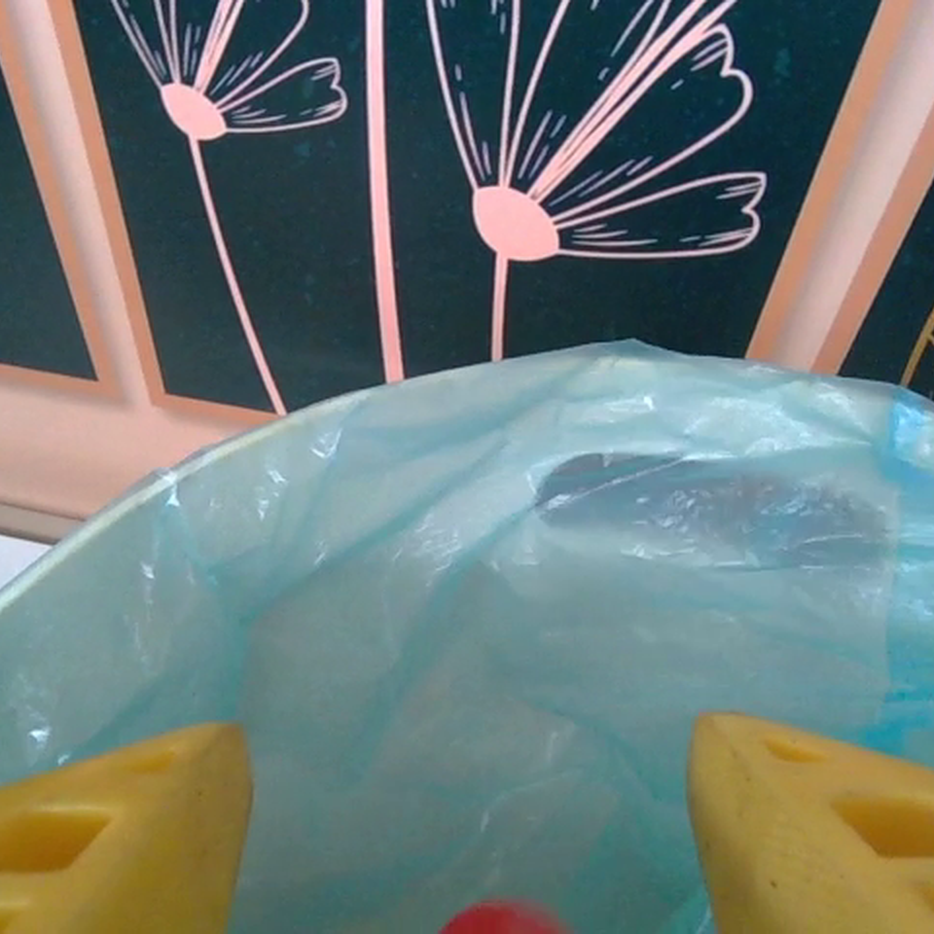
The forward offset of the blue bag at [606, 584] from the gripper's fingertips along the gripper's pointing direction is 101 mm.
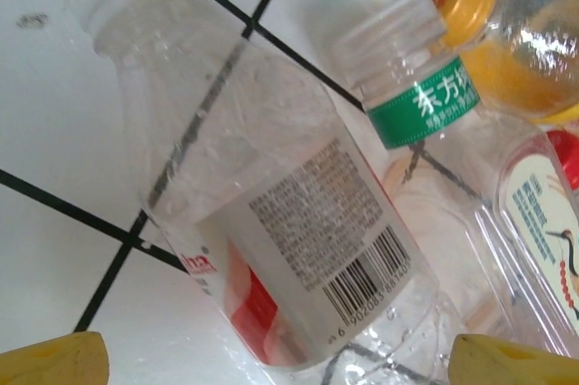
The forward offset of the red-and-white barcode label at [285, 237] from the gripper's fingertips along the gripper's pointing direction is 14 mm.
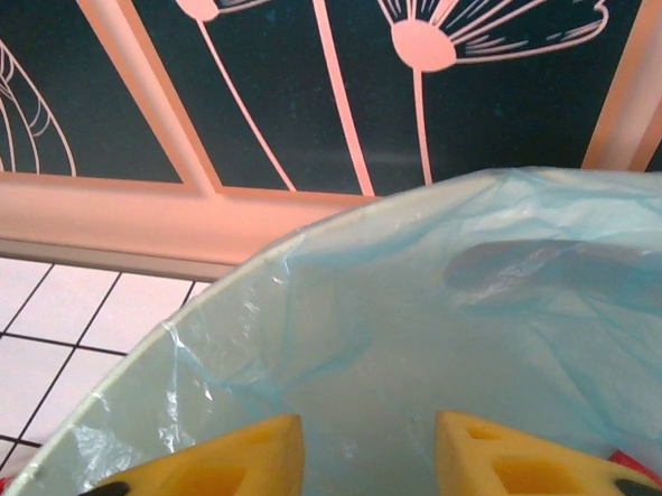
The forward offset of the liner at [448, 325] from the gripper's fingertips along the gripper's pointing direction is 74 mm.
